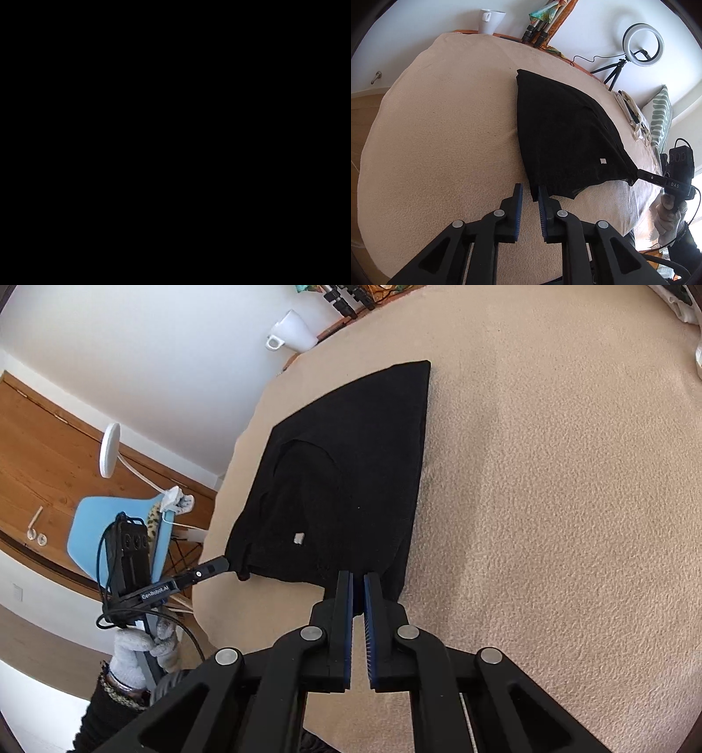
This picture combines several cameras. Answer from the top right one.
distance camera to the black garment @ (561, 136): 18 centimetres
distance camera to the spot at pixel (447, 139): 13 centimetres
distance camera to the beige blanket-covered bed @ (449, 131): 13 centimetres
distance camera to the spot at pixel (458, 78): 17 centimetres
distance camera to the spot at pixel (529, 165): 15 centimetres
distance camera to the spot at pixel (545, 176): 15 centimetres
